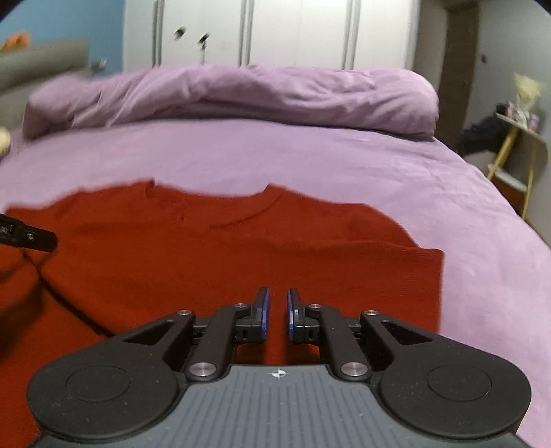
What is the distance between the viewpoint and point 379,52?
1.469 meters

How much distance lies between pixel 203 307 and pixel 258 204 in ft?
0.449

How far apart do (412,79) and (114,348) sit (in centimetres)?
86.6

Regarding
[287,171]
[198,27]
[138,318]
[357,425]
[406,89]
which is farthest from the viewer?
[198,27]

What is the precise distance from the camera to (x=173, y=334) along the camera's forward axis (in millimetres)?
71

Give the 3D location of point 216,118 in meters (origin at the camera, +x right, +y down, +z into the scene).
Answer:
(-0.180, -0.337, 0.681)

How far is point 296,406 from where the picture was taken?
4.5cm

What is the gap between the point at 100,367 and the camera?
4.8 cm

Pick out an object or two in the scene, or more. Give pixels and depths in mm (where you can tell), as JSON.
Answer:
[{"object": "purple bedsheet", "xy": [344, 165], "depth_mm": 396}, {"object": "yellow-legged side table", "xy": [517, 145]}]

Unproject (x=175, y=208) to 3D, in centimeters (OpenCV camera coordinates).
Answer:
(-11.1, -2.7, 26.1)

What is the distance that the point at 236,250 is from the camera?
0.212 m

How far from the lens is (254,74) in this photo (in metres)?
0.610

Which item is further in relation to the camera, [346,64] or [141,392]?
[346,64]

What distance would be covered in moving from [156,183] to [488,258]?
0.435 metres

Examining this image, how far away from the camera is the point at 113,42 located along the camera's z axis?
1.445 metres

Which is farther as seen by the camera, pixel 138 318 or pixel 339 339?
pixel 138 318

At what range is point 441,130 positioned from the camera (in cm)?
264.8

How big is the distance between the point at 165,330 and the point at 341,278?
141mm
